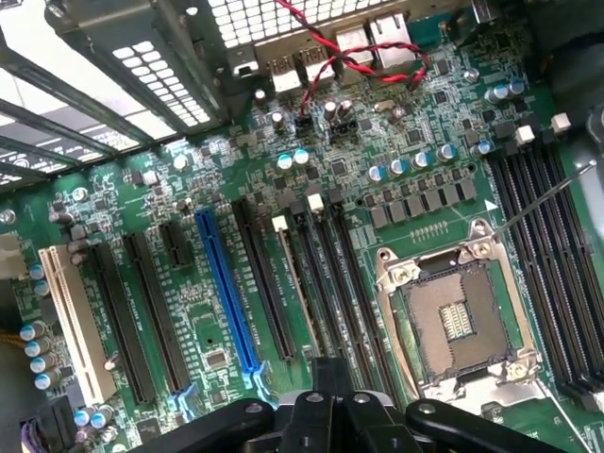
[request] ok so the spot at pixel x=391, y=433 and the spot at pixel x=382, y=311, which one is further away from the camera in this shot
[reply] spot at pixel x=382, y=311
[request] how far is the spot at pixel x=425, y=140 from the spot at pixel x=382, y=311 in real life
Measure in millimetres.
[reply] 99
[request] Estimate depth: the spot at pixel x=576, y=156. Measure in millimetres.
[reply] 207
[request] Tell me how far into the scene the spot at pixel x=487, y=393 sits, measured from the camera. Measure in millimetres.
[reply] 202
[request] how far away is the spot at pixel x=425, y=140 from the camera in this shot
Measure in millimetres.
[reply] 208
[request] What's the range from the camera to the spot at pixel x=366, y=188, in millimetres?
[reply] 208
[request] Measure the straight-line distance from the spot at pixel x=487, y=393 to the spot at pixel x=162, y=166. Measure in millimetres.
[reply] 219
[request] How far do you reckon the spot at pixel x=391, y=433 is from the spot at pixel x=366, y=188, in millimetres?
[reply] 146
